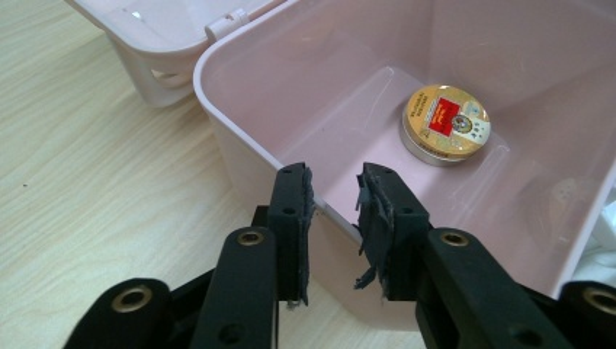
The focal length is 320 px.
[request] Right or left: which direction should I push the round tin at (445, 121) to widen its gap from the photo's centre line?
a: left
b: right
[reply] b: right
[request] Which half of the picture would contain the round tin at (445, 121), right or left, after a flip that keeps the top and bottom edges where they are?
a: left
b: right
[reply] a: left
